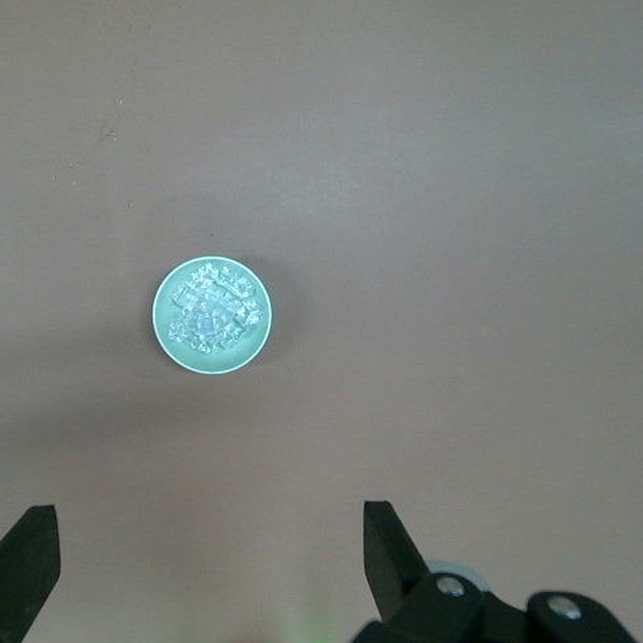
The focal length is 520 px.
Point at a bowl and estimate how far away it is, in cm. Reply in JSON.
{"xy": [165, 322], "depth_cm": 60.4}
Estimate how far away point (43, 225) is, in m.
0.620
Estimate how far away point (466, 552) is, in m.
0.684
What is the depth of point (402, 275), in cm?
62.8
